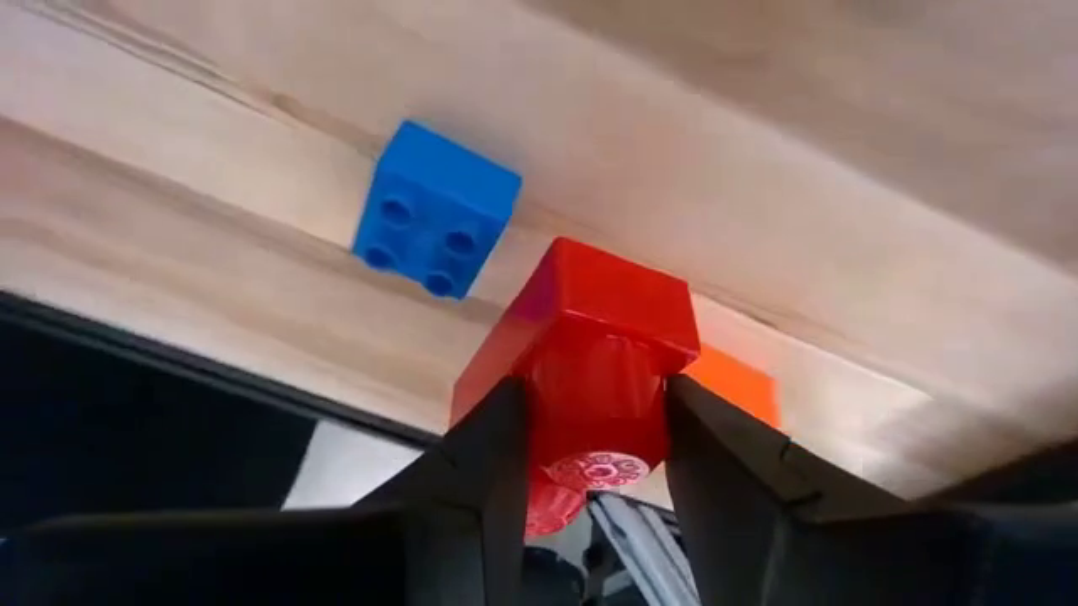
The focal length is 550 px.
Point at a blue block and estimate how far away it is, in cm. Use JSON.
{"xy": [443, 192], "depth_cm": 12.5}
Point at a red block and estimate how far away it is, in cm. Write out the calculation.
Location: (593, 335)
Opposite edges: (541, 472), (619, 260)
Apparent span = √((619 − 541)² + (472 − 260)²) = 226 px
Physical span ≈ 4.3 cm
Distance = focal length × physical span / apparent span = 550 × 4.3 / 226 = 10.5 cm
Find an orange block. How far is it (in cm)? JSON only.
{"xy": [735, 381], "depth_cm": 17.3}
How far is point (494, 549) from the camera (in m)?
0.067
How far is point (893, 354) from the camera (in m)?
0.173
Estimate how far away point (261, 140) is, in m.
0.146
